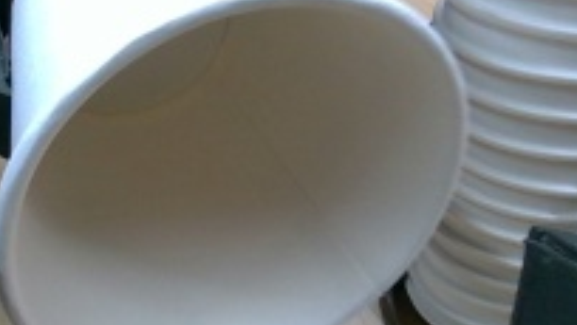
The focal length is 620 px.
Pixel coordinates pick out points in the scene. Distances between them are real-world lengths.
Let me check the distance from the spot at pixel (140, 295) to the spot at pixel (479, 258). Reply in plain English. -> The Euclidean distance from the spot at pixel (140, 295) to the spot at pixel (479, 258) measures 5.8 inches.
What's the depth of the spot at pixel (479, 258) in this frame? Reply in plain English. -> The image puts the spot at pixel (479, 258) at a depth of 9.4 inches.
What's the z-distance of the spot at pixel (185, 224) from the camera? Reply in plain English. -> The distance between the lens and the spot at pixel (185, 224) is 6.0 inches.
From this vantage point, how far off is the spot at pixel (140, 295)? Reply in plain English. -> Looking through the camera, the spot at pixel (140, 295) is about 5.3 inches away.
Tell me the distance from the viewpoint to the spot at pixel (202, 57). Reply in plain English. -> The distance from the camera to the spot at pixel (202, 57) is 6.5 inches.
